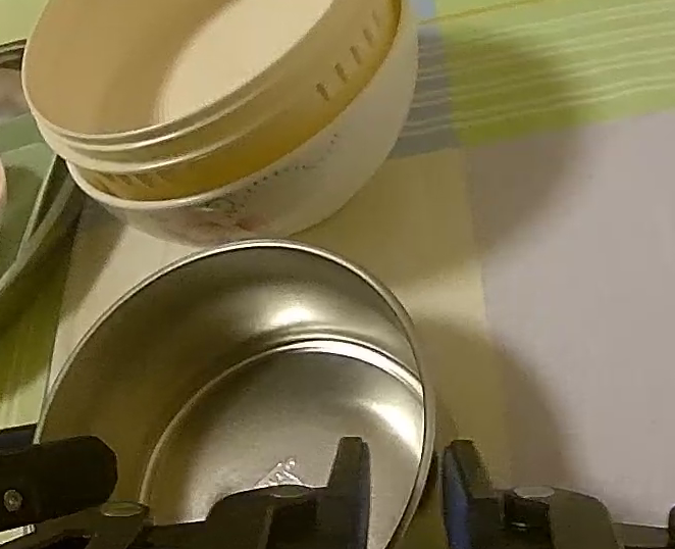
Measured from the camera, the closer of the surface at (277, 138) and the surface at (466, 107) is the surface at (277, 138).
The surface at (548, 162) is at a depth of twenty-five centimetres.
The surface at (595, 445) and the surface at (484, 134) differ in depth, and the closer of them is the surface at (595, 445).
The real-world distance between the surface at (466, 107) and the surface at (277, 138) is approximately eleven centimetres.
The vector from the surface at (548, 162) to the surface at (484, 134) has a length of three centimetres.
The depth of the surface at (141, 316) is twenty centimetres.
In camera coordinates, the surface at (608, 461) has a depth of nineteen centimetres.
